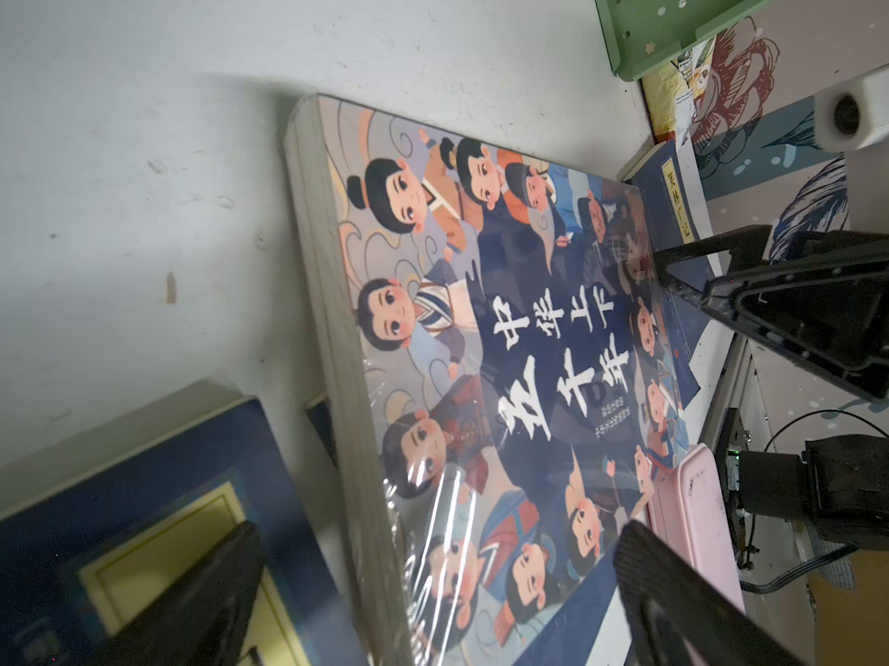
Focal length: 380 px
Could the gripper sweep through the whole left half of the photo and hit the part of the small green plastic bin at [648, 29]?
Answer:
no
Which side of the photo is the small green plastic bin at [648, 29] not on, left or right?
Answer:
left
